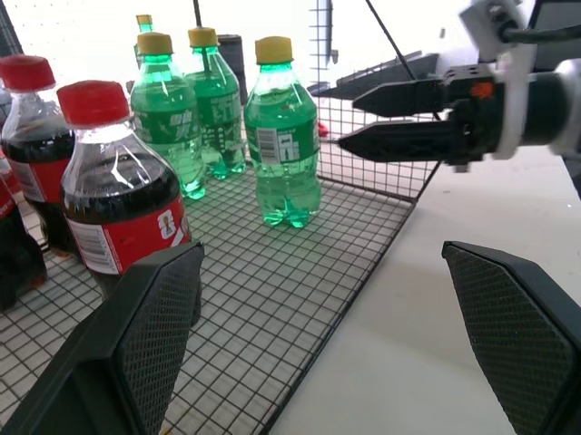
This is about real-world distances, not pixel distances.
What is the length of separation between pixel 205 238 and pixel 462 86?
0.24 metres

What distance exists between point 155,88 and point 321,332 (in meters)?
0.26

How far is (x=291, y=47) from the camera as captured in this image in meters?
0.28

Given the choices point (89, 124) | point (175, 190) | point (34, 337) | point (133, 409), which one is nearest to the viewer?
point (133, 409)

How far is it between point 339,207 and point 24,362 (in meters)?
0.28

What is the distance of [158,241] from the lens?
195mm

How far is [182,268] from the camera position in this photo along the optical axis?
0.284 feet

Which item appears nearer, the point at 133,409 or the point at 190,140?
the point at 133,409

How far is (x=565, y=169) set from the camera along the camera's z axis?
1.403 feet

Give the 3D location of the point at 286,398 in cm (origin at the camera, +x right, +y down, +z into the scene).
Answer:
(-0.2, 10.1, 20.0)

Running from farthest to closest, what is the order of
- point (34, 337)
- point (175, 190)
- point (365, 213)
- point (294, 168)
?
1. point (365, 213)
2. point (294, 168)
3. point (34, 337)
4. point (175, 190)

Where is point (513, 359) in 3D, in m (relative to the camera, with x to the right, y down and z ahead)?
(0.045, 0.028, 0.071)

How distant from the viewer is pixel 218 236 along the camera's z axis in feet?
1.10

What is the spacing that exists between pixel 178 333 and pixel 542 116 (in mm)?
240

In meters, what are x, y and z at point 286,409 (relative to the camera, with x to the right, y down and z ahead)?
(-0.002, 0.106, 0.197)

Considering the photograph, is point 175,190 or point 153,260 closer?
point 153,260

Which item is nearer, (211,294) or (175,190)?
(175,190)

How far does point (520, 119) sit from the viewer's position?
21.3 cm

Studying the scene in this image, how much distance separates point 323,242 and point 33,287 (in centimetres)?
24.0

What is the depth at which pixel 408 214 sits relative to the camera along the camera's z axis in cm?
34.3

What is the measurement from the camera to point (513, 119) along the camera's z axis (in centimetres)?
21.4

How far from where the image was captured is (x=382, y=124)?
228mm

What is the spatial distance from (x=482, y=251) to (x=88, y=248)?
7.30 inches
